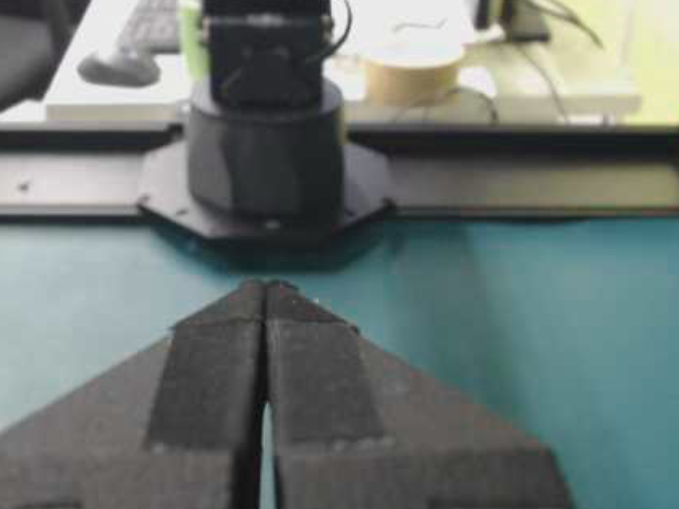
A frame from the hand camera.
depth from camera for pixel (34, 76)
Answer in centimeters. 173.9 centimeters.
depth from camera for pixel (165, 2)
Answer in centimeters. 117.1 centimeters.
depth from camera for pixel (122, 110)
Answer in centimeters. 92.8 centimeters.
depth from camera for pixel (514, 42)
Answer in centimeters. 109.4 centimeters.
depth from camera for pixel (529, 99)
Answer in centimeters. 96.6 centimeters.
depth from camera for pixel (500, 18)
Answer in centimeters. 114.3 centimeters.
